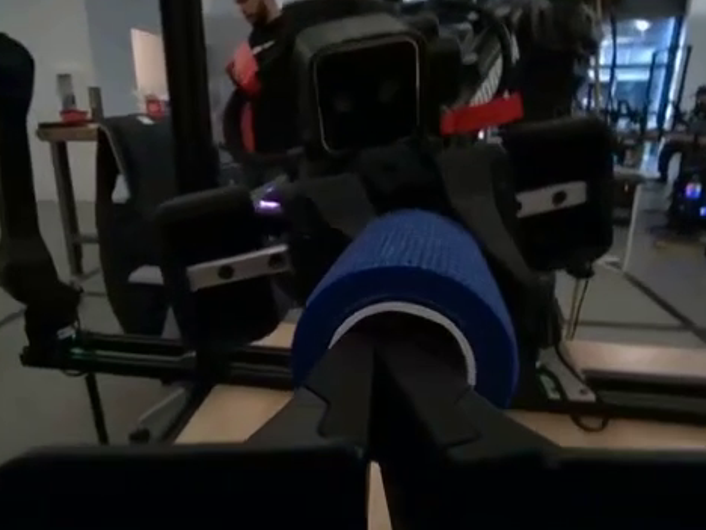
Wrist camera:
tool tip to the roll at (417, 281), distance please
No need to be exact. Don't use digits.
two centimetres
